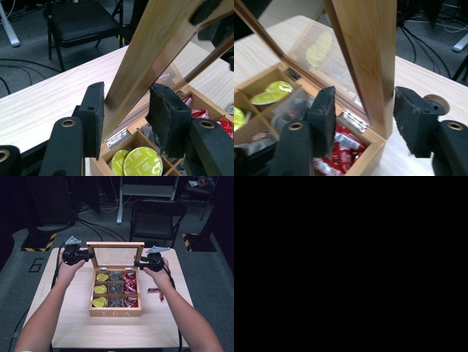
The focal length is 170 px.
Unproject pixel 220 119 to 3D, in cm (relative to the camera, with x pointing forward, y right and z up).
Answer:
(29.0, 17.5, -5.3)

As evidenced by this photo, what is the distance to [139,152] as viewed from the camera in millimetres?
244

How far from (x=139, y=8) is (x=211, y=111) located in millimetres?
1419

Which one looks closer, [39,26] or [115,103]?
[115,103]

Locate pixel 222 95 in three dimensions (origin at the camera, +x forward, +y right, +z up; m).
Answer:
(0.425, 0.260, -0.019)

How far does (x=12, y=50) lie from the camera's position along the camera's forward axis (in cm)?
144.8

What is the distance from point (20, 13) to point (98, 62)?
6.190 feet

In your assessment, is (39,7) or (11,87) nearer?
(11,87)

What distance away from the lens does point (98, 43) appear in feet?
5.209

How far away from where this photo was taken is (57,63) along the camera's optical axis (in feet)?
4.557

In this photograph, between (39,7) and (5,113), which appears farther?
(39,7)

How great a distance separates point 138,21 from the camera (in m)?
1.581

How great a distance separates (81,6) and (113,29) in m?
0.323

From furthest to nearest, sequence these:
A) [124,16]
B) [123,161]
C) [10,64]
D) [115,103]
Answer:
1. [124,16]
2. [10,64]
3. [123,161]
4. [115,103]

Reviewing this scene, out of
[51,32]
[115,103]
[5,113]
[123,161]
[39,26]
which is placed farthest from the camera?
[39,26]

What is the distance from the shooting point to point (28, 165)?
62 mm

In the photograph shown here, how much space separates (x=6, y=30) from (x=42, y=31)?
31.6cm

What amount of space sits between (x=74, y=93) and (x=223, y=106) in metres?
0.350

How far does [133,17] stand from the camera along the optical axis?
5.176 feet

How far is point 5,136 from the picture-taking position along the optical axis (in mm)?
306

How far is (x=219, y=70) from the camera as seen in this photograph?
487mm

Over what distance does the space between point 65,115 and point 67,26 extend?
2.507 feet

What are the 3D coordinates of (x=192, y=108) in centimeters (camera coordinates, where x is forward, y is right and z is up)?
(32.8, 14.4, -3.9)
